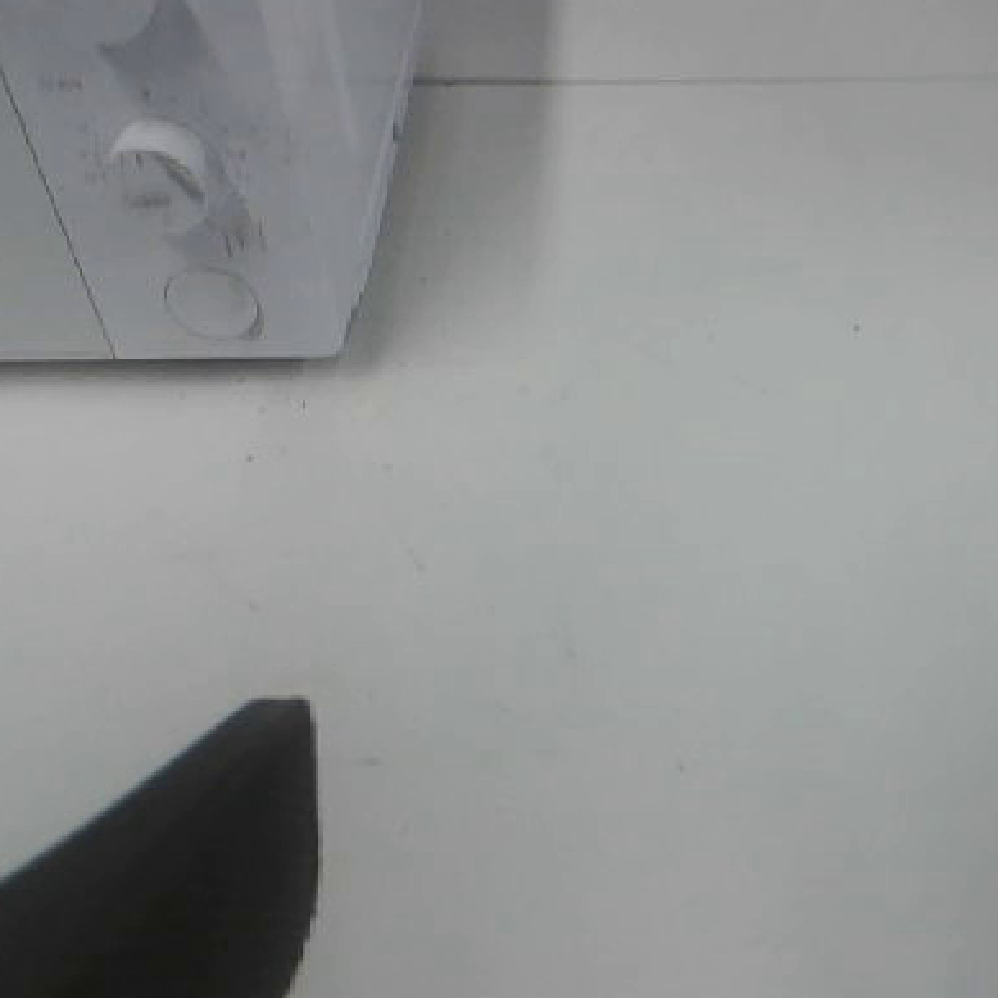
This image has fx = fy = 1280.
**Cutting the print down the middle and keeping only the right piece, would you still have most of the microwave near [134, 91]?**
no

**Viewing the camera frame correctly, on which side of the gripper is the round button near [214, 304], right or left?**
left

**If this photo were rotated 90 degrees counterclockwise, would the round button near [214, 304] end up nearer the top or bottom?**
bottom

